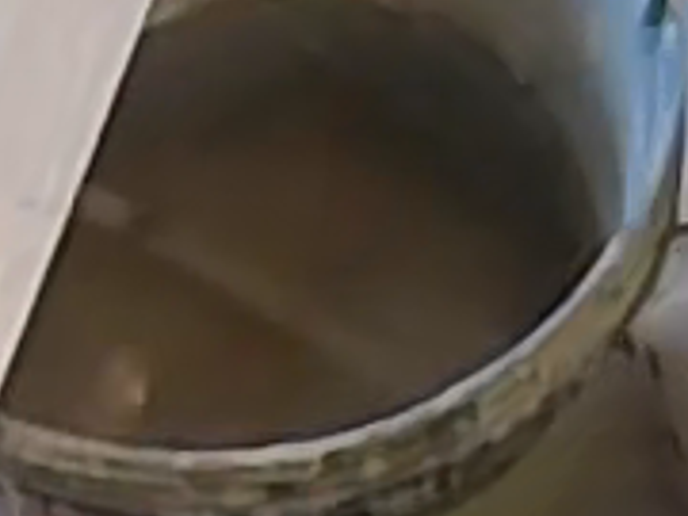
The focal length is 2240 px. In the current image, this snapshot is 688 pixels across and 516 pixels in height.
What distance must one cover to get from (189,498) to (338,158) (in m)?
0.338

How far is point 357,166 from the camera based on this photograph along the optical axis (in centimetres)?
99.5

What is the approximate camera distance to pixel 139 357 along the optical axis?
0.960 m

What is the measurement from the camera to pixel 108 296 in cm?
95.6

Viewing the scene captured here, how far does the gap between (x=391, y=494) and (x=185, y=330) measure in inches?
11.04

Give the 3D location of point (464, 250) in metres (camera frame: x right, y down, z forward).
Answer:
(0.054, -0.003, 1.000)

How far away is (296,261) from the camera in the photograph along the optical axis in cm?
98.4

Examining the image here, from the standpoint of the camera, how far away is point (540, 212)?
100.7cm

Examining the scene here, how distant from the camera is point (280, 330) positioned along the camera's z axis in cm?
97.8

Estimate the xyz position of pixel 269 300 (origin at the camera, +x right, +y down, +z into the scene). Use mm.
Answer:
(-32, 18, 979)

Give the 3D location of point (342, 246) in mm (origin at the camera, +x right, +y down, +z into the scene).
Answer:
(-1, -5, 992)

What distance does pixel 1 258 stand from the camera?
0.689 metres

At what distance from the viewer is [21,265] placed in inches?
27.13

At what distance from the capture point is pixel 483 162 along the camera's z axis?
100.5 cm
